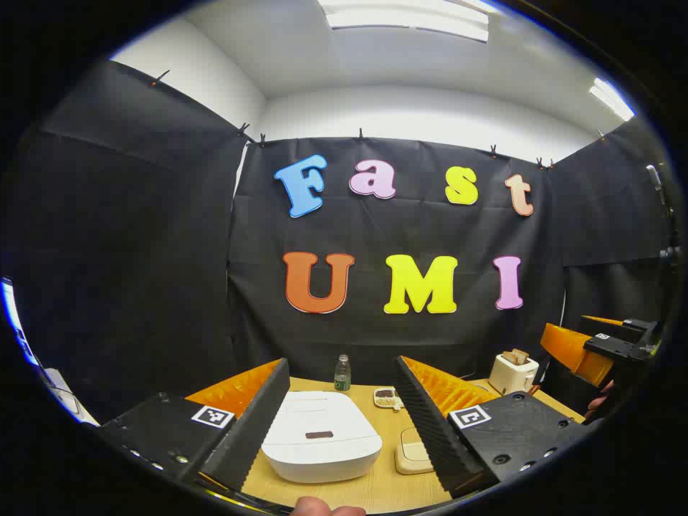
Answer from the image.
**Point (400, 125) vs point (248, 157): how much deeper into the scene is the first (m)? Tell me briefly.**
by 0.265 meters

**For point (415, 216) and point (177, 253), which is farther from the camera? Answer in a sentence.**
Point (415, 216) is the farther one.

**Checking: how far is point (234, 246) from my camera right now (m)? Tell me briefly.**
About 0.975 meters from the camera.

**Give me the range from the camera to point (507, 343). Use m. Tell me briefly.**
0.794 meters from the camera.

